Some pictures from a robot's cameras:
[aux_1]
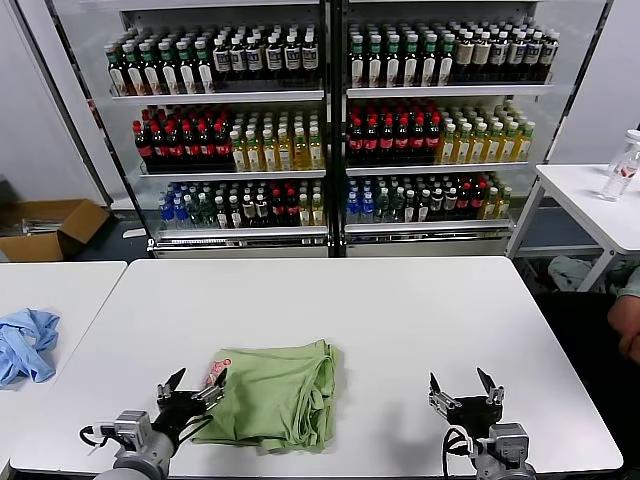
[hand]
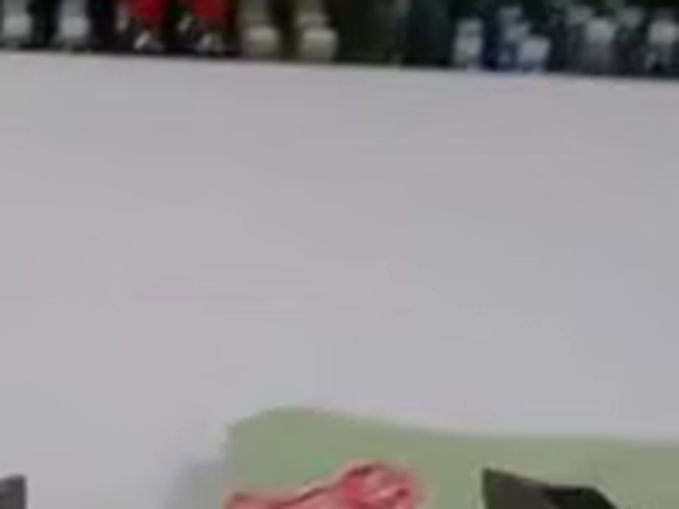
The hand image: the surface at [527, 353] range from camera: 39 cm
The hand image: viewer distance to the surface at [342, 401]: 35 cm
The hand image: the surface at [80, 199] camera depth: 44 cm
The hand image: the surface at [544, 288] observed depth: 43 cm
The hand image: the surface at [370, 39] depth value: 134 cm
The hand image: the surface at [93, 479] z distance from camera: 31 cm
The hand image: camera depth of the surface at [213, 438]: 33 cm
